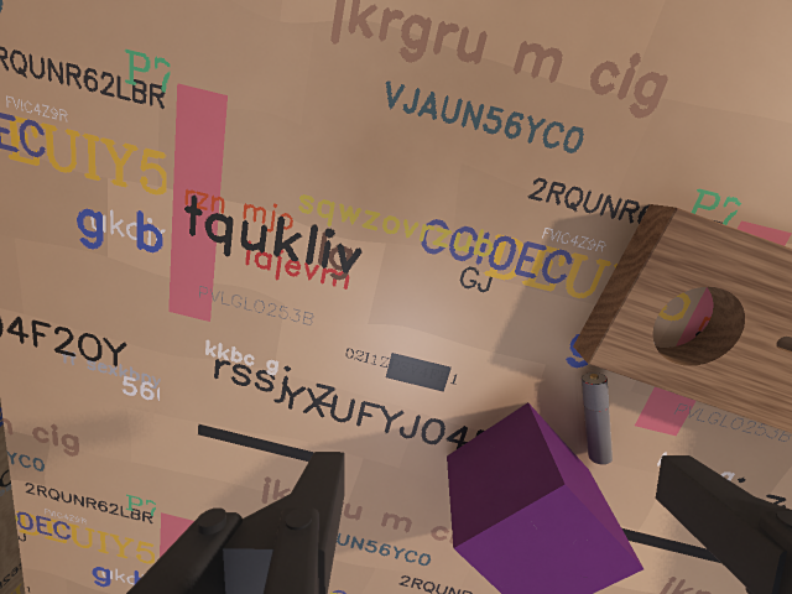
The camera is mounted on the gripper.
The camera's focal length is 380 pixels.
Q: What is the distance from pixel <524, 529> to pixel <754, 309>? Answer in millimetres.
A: ~121 mm
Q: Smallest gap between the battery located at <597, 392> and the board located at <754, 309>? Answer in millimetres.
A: ~7 mm
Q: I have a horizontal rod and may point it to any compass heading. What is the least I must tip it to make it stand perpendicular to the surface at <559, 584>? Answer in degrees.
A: ~90°
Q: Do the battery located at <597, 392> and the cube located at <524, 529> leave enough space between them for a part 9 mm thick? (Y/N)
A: N
